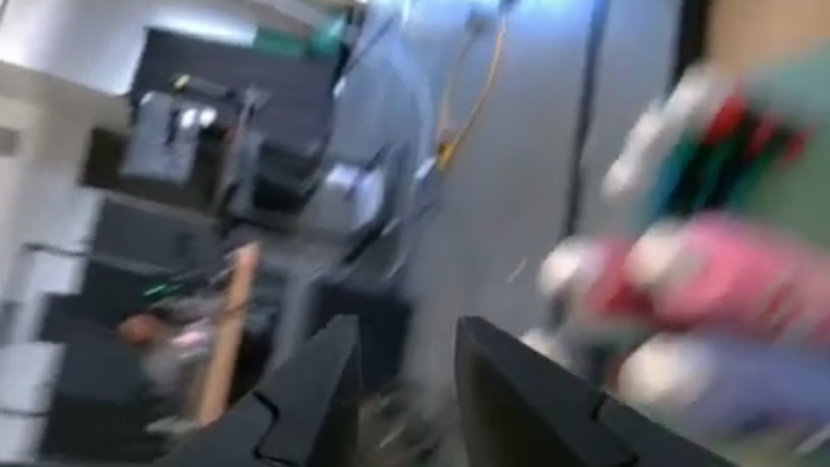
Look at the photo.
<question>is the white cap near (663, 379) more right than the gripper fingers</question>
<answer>Yes.</answer>
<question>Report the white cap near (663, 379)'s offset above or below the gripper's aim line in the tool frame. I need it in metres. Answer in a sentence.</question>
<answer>In the wrist view, the vertical jog that puts the tool tip in line with the white cap near (663, 379) is 0.110 m down.</answer>
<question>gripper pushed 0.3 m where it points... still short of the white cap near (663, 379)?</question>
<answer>No.</answer>
